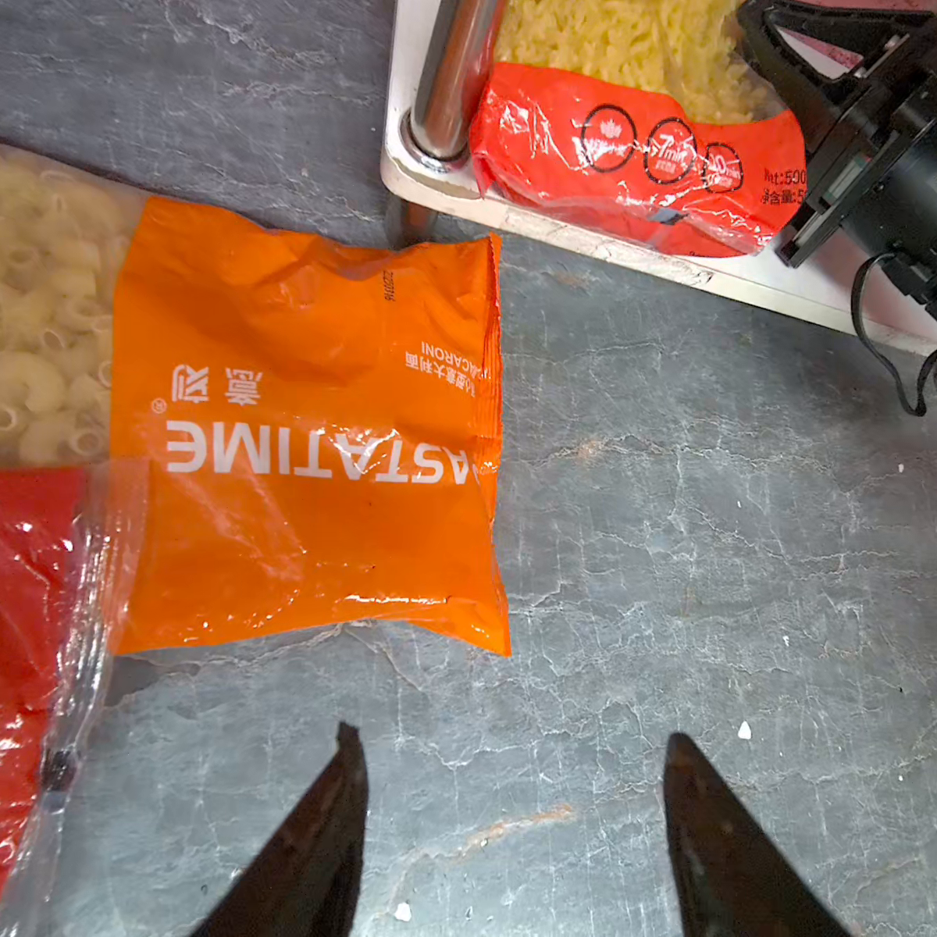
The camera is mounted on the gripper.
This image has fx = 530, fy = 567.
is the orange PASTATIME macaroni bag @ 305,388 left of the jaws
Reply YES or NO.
YES.
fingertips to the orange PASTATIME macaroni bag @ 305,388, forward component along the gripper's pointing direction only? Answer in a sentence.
In the gripper's forward direction, the gap from the tips to the orange PASTATIME macaroni bag @ 305,388 measures 11.5 cm.
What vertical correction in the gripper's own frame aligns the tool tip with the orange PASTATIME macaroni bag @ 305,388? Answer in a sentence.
The gripper's vertical error to the orange PASTATIME macaroni bag @ 305,388, expressed in its own frame, is 2.8 cm up.
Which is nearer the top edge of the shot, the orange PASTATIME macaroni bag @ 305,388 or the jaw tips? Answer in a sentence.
The orange PASTATIME macaroni bag @ 305,388 is nearer the top of the shot than the jaw tips.
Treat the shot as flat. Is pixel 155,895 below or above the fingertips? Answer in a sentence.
Pixel 155,895 appears below the fingertips in the shot.
